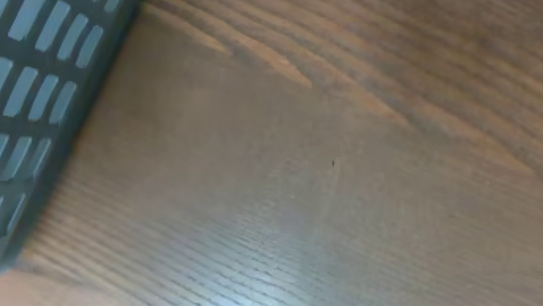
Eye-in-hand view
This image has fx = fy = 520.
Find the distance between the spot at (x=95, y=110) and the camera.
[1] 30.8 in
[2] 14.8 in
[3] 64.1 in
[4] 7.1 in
2
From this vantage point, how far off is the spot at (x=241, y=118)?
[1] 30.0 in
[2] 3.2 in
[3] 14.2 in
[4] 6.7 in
3
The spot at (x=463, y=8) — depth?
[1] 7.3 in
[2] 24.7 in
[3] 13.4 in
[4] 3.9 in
3
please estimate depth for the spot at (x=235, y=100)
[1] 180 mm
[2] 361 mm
2
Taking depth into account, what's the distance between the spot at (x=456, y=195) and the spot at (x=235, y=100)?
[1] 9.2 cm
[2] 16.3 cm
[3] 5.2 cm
2
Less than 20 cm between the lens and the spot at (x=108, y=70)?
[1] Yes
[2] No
2
